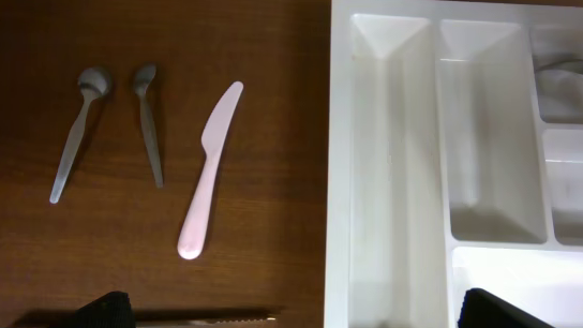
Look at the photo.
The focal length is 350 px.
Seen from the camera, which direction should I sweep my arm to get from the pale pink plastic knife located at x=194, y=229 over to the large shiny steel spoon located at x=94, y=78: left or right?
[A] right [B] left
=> B
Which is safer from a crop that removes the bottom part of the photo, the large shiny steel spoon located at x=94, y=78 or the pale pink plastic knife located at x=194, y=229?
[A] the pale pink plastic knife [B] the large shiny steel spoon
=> B
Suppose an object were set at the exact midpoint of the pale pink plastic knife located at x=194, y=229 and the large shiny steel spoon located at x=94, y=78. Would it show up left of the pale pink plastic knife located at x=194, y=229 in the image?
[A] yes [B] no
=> A
